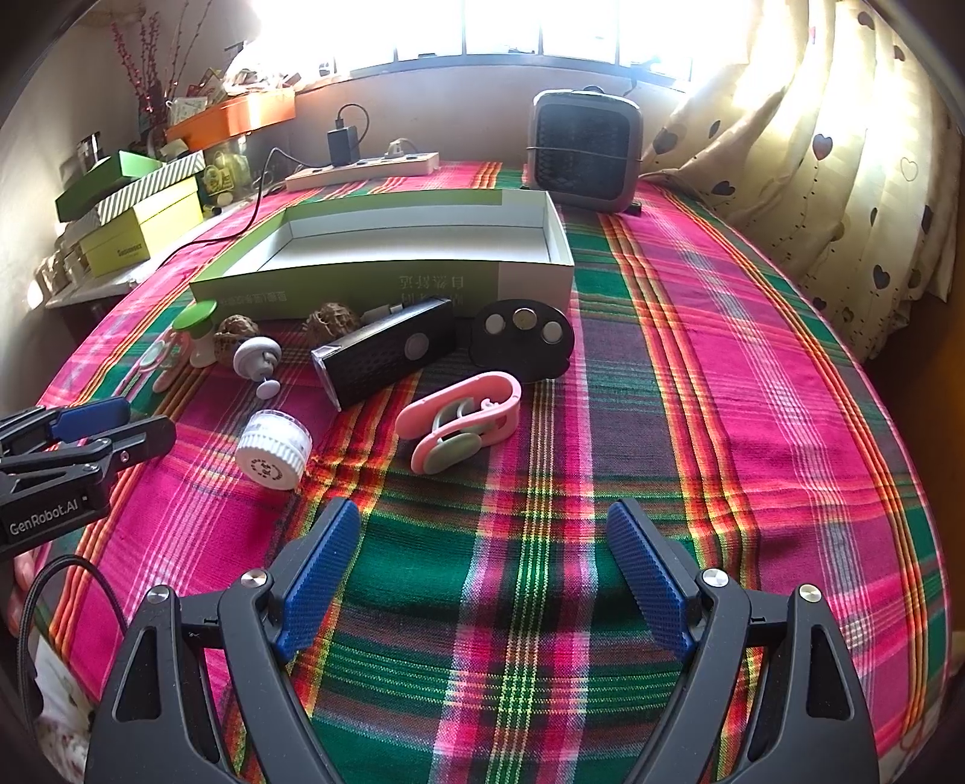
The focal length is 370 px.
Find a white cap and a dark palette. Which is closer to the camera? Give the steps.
White cap: pixel (273, 450), depth ≈ 10.9 cm
Dark palette: pixel (523, 337), depth ≈ 16.0 cm
Depths: 10.9 < 16.0
Closer: white cap
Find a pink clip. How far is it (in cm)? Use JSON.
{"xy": [464, 422], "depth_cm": 12.7}
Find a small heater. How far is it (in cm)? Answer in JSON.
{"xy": [583, 151], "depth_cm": 29.3}
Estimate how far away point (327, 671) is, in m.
0.08
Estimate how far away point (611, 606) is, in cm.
9.6
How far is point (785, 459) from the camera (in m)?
0.13
